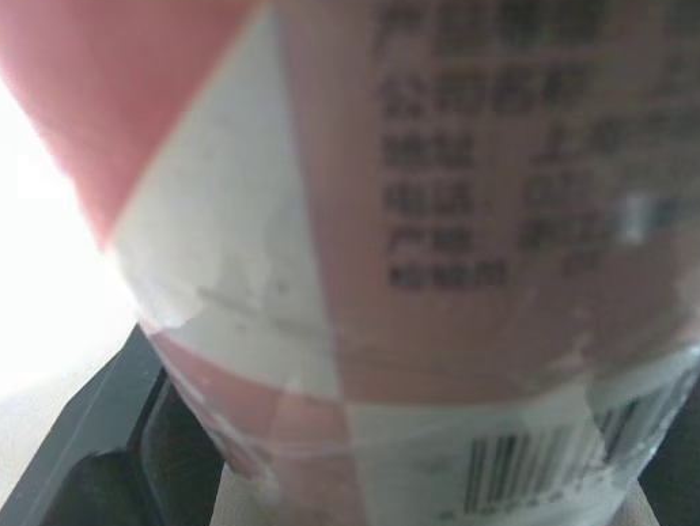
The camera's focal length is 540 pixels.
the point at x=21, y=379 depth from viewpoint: 11 centimetres
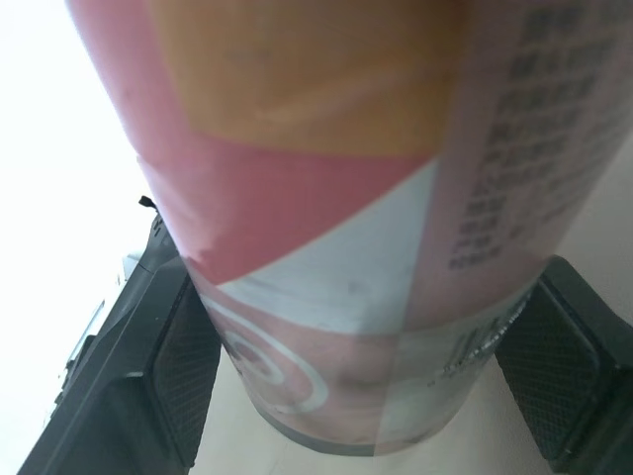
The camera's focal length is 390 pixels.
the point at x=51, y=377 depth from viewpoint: 48 centimetres
